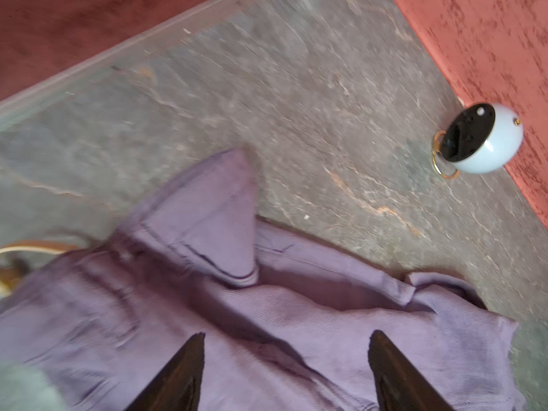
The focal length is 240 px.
Q1. Which side of the white mouse-shaped gadget do I nudge, left or right, so it ends up closer to the middle of the image?
A1. Right.

Q2. Would the centre of the photo get closer to the white mouse-shaped gadget if the white mouse-shaped gadget were nudged slightly leftward?
A2. Yes.

